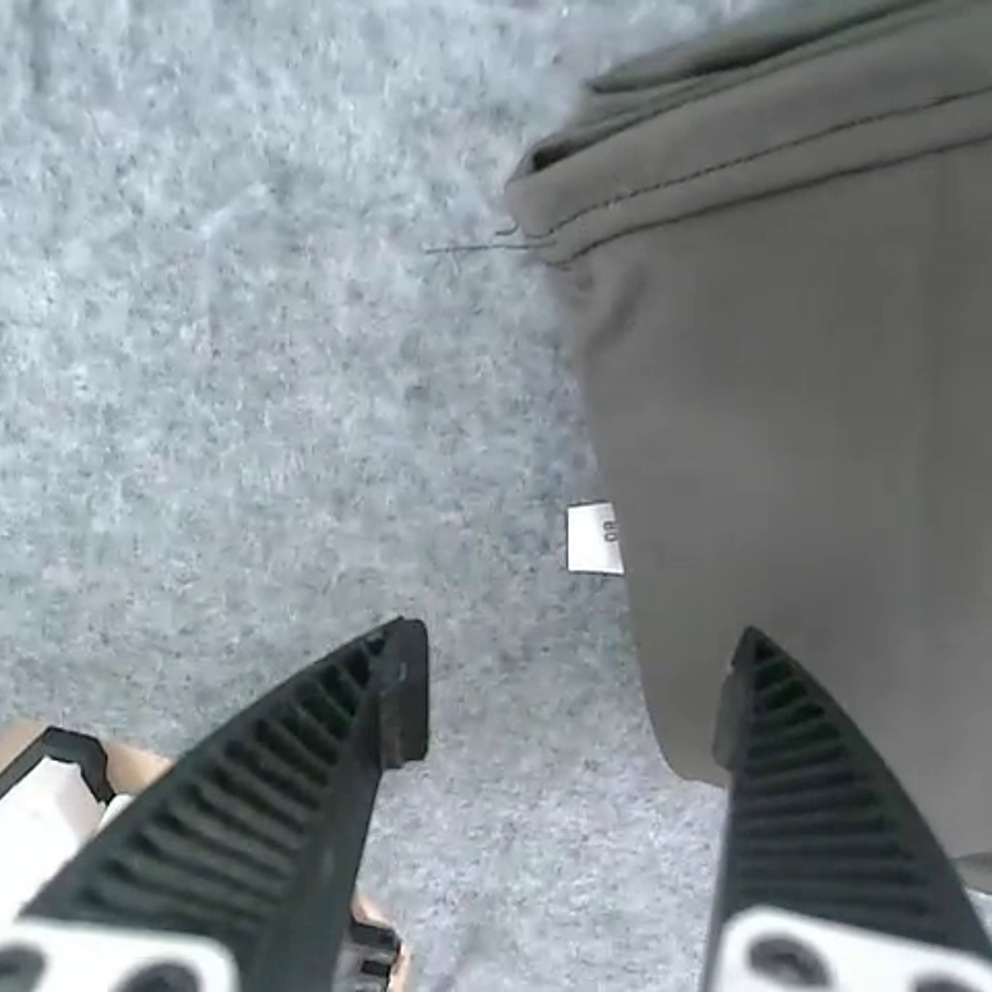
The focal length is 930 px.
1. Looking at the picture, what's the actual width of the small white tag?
11 mm.
